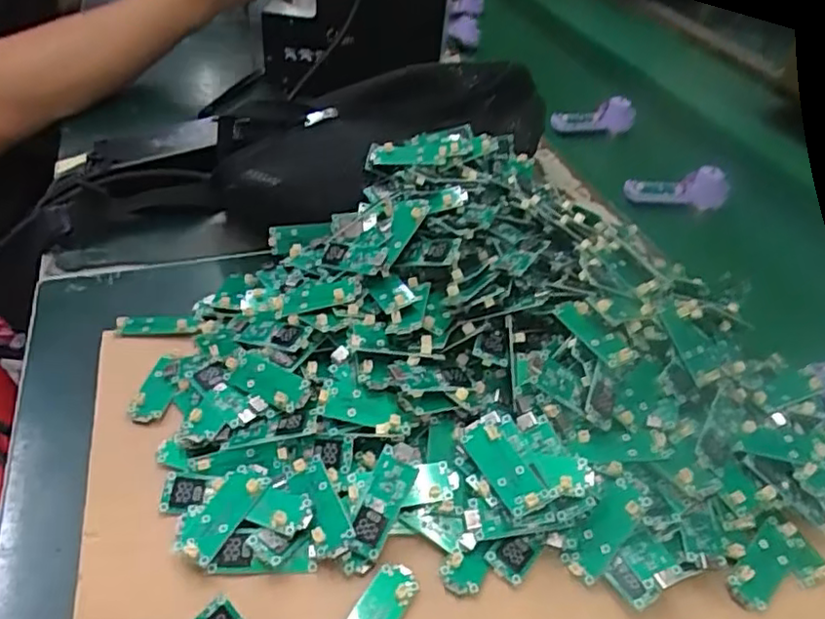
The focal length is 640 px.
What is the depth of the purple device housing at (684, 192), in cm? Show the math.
Edge pixels: (626, 199), (727, 179)
True size: about 9.3 cm
Size in the image = sqrt((727 - 626)^2 + (199 - 179)^2) = 103 px
Distance = focal length * true size / size in the image = 640 * 9.3 / 103 = 57.8 cm
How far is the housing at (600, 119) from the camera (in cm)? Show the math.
Edge pixels: (554, 131), (635, 109)
True size: about 9.0 cm
Size in the image = sqrt((635 - 554)^2 + (131 - 109)^2) = 84 px
Distance = focal length * true size / size in the image = 640 * 9.0 / 84 = 68.6 cm
